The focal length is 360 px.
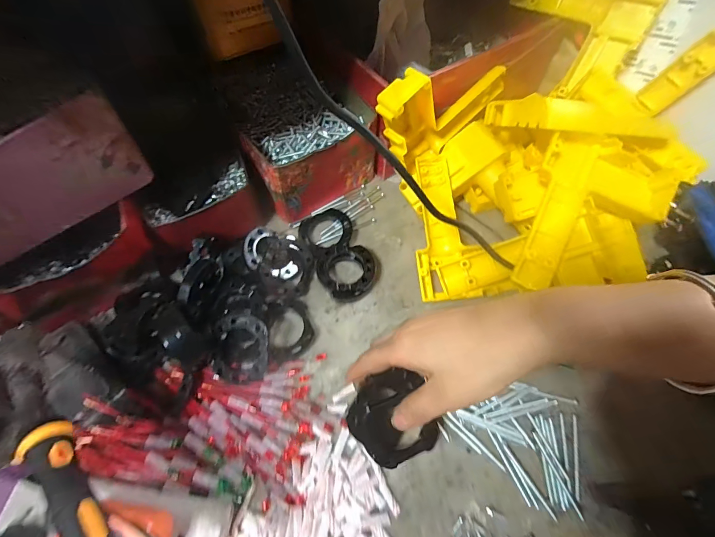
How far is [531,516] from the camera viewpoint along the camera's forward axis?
272 mm

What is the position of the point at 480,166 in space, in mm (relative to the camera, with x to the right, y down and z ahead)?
(131, -108, 377)

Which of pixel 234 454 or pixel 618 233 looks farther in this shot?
pixel 618 233

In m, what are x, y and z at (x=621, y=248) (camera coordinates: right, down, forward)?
(0.250, -0.019, 0.338)

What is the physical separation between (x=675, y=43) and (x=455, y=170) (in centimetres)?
25.5

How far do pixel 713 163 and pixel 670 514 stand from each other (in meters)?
0.353

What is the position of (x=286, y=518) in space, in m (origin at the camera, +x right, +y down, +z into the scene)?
(-0.053, 0.187, 0.266)

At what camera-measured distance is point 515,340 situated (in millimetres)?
204

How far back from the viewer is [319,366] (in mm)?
325

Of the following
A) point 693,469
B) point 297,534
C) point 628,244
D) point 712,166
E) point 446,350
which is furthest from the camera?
point 712,166

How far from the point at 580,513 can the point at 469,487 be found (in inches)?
3.20

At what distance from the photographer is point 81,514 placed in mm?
174

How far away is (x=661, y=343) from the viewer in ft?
0.611

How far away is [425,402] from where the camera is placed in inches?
9.21

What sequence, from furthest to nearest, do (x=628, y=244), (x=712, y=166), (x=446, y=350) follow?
(x=712, y=166), (x=628, y=244), (x=446, y=350)

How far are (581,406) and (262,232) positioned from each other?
13.17 inches

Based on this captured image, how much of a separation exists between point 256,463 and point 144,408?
10.6 cm

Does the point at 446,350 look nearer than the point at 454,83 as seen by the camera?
Yes

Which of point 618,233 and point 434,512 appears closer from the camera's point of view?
point 434,512

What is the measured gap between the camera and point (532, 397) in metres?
0.311

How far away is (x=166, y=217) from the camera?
13.42 inches

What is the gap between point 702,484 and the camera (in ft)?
0.932

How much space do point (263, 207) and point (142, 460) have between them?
25.3 cm
